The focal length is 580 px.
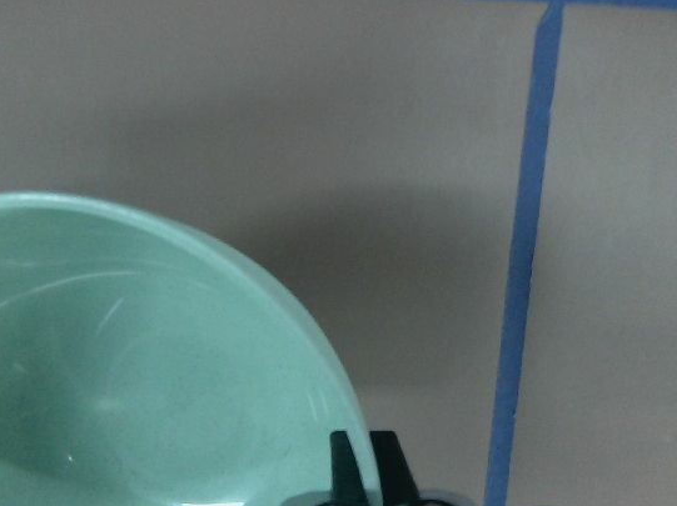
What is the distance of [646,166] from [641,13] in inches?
2.28

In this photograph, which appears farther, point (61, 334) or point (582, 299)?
point (582, 299)

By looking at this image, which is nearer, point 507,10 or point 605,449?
point 507,10

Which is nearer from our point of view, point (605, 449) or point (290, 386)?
point (290, 386)

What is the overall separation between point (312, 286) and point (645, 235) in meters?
0.134

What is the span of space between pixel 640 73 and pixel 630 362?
11.6 cm

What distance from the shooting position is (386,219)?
0.230 m

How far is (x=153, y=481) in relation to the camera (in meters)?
0.184

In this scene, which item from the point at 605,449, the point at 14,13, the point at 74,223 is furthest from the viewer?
the point at 605,449

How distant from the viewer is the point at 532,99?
0.226 meters

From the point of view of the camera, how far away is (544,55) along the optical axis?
22.4 centimetres

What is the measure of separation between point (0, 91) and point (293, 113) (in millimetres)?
111

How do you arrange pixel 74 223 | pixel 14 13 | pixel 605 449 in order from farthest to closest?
pixel 605 449 > pixel 14 13 > pixel 74 223

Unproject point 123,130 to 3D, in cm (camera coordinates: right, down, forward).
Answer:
(-8.3, -4.7, 22.1)

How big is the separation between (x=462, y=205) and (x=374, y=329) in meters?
0.061

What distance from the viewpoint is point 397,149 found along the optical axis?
22.6 centimetres

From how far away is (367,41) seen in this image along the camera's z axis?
220 millimetres

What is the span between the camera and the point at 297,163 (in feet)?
0.739

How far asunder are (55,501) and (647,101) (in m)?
0.253

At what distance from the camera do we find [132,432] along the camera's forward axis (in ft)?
0.601

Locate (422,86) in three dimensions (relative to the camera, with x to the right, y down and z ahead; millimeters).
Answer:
(32, -63, 223)

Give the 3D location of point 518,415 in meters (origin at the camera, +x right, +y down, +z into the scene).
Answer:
(0.075, 0.068, 0.244)

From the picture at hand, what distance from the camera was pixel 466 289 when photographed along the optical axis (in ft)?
0.772
